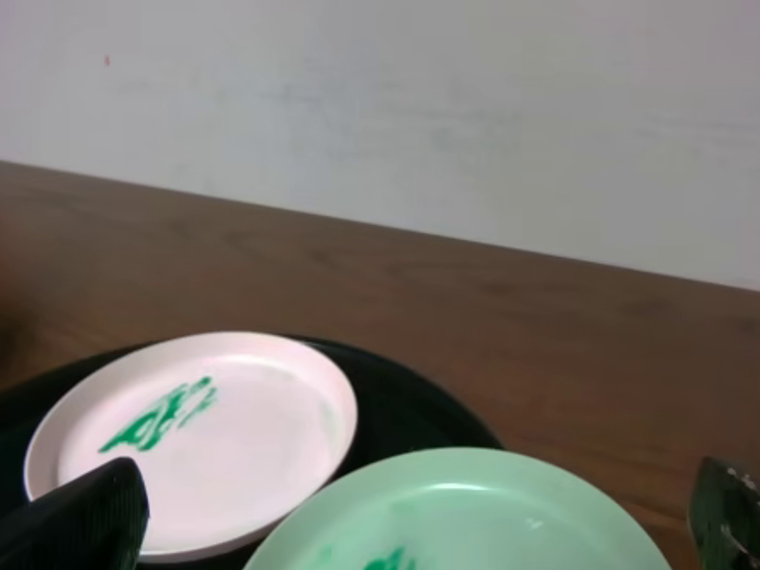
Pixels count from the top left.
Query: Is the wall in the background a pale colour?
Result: Yes, it's pale grey.
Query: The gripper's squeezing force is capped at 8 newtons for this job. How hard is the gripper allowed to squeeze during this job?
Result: It may squeeze with at most 8 newtons.
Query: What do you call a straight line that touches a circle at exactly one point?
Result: A tangent
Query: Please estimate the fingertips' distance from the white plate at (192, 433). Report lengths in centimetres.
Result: The straight-line distance between the gripper tips and the white plate at (192, 433) is 29.8 centimeters.
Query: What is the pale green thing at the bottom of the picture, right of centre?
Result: A round plate
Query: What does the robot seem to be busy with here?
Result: It seems to be handling or clearing plates that have green smears on them.
